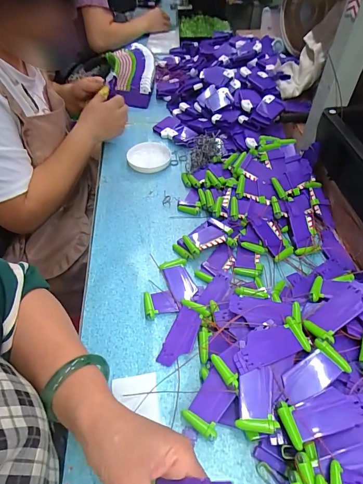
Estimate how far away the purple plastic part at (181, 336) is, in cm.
40.6
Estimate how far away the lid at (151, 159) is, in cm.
64.4
